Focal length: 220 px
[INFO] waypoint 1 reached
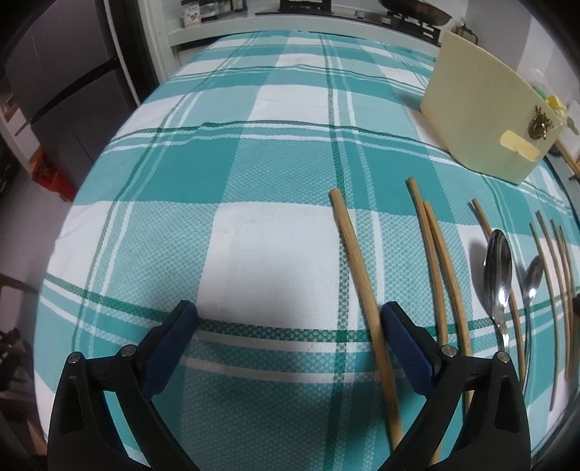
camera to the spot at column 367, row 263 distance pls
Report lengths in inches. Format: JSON {"value_in": 4.8}
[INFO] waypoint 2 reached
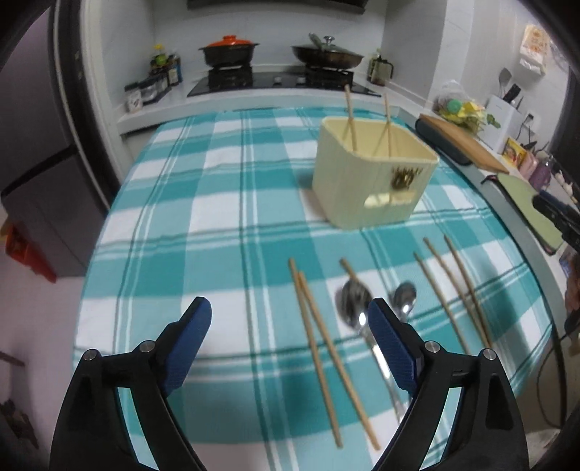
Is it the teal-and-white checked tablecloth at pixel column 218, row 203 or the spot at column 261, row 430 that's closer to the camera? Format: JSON {"value": "spot at column 261, row 430"}
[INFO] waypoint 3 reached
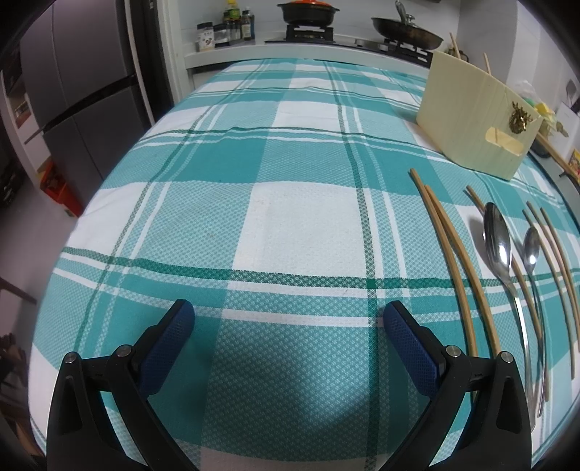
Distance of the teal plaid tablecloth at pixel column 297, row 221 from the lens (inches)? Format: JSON {"value_in": 5.6}
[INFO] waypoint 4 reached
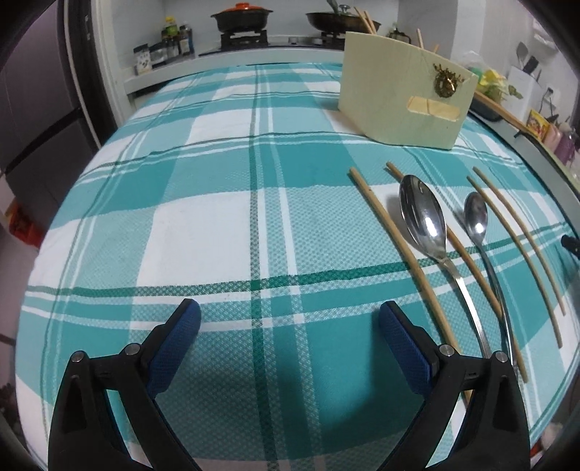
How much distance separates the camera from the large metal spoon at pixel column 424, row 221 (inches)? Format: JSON {"value_in": 5.2}
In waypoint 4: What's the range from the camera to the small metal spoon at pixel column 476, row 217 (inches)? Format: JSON {"value_in": 5.4}
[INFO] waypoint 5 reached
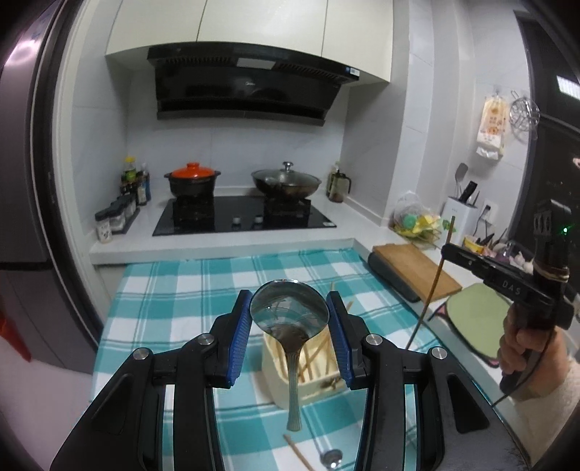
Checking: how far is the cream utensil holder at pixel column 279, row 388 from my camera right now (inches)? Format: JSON {"value_in": 11.8}
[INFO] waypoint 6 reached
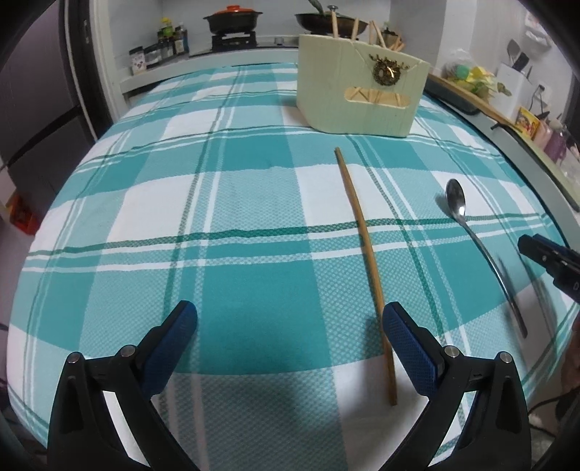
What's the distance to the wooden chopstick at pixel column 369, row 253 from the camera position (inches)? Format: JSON {"value_in": 5.9}
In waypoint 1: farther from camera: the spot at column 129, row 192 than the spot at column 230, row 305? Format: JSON {"value": true}
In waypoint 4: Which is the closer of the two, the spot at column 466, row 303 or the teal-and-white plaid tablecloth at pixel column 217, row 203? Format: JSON {"value": "spot at column 466, row 303"}
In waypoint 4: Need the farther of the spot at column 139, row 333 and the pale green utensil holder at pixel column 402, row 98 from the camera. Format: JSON {"value": "pale green utensil holder at pixel column 402, row 98"}
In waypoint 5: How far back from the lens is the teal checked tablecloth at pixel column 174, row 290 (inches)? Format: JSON {"value_in": 22.4}
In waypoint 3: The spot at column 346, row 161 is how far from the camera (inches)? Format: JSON {"value_in": 7.2}
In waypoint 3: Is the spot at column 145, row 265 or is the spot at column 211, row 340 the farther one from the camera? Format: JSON {"value": "spot at column 145, row 265"}
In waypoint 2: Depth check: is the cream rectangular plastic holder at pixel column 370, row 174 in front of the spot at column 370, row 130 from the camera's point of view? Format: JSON {"value": true}
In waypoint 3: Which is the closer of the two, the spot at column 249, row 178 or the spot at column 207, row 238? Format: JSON {"value": "spot at column 207, row 238"}
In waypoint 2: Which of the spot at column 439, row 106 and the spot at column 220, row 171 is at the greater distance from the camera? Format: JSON {"value": "spot at column 439, row 106"}
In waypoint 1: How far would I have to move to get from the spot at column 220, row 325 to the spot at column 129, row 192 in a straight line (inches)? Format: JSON {"value_in": 5.2}
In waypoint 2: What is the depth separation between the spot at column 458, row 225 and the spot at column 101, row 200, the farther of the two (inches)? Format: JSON {"value_in": 11.5}
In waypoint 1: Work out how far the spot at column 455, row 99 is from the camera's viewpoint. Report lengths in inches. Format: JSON {"value_in": 5.7}
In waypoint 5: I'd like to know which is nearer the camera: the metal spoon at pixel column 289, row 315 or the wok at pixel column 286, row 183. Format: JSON {"value": "metal spoon"}
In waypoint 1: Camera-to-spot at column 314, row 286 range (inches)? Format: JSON {"value_in": 4.6}
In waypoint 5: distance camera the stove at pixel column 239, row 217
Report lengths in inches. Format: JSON {"value_in": 33.5}
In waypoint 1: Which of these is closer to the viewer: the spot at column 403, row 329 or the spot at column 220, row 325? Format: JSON {"value": "spot at column 403, row 329"}
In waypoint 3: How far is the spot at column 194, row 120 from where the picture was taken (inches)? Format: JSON {"value_in": 9.4}
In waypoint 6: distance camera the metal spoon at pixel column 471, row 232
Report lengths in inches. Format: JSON {"value_in": 6.6}
